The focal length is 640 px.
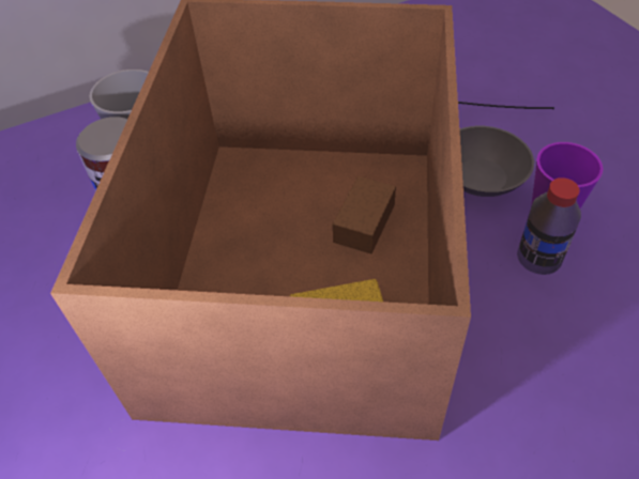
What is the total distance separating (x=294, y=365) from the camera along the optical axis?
1.704 ft

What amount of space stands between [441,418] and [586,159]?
1.191 feet

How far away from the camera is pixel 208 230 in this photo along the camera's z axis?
78.7 centimetres

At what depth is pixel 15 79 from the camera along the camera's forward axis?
1.05m

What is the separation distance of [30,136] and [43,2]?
22.6 centimetres

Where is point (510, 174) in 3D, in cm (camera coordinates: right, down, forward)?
(24.7, -8.4, 82.0)

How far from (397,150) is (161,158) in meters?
0.33

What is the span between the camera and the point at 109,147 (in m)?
0.73

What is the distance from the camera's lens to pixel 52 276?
75.6cm

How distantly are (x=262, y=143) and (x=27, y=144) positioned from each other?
330 mm

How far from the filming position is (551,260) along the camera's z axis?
706 mm

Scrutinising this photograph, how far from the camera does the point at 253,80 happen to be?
788mm

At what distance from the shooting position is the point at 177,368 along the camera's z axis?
1.783 ft

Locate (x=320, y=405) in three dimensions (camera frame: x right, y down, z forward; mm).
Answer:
(1, 149, 574)

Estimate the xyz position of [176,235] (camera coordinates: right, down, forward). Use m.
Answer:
(-0.159, -0.004, 0.718)

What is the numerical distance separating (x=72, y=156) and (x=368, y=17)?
45.0 centimetres

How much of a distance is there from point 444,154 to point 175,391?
1.082 feet

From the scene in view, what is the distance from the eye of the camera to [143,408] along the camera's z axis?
2.021 ft
